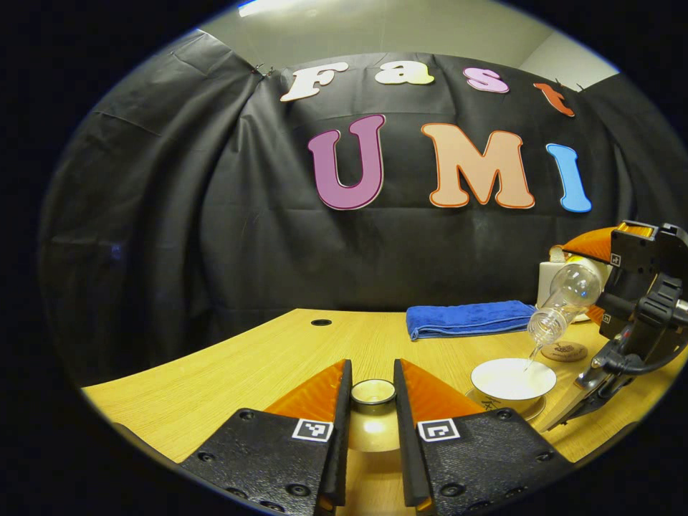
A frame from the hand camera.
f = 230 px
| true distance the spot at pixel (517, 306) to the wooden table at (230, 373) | 0.673 metres |
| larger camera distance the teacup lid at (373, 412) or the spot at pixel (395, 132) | the spot at pixel (395, 132) |
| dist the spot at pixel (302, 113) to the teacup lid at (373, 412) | 0.980 metres |
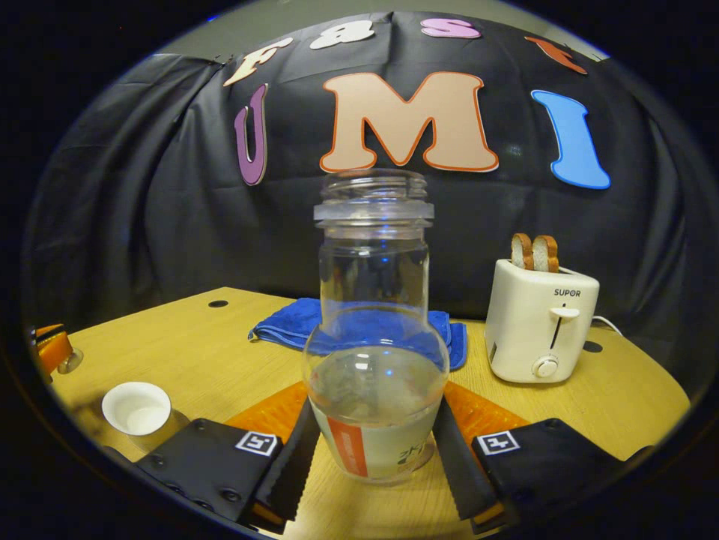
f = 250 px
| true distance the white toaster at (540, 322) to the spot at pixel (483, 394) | 0.124 metres |
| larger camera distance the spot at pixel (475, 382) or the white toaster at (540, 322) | the spot at pixel (475, 382) |
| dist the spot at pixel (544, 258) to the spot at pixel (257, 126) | 0.692 metres |
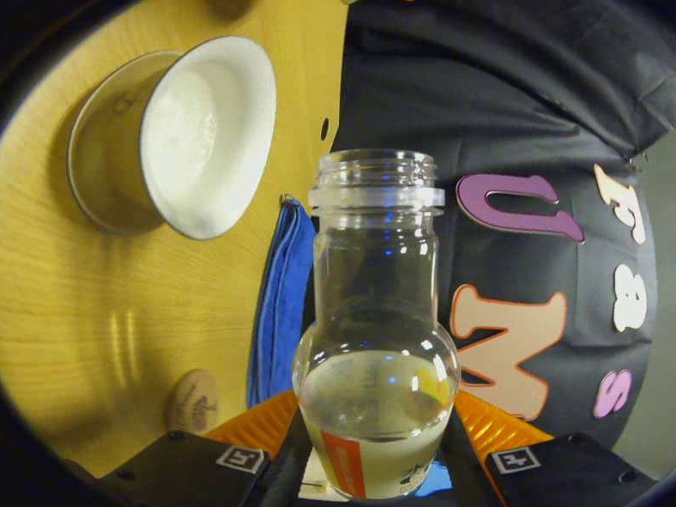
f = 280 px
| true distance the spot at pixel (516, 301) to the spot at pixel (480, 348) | 0.150 metres |
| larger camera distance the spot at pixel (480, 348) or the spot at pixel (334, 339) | the spot at pixel (480, 348) |
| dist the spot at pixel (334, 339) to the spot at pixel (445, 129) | 0.777 metres |
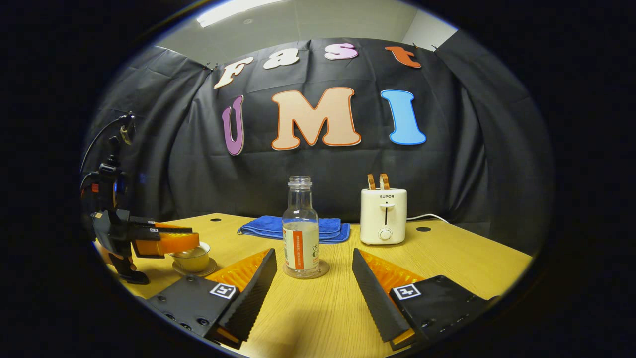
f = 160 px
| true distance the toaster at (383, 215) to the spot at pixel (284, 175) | 0.446 metres |
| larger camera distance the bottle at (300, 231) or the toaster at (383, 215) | the toaster |
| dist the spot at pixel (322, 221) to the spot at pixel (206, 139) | 0.842 metres |
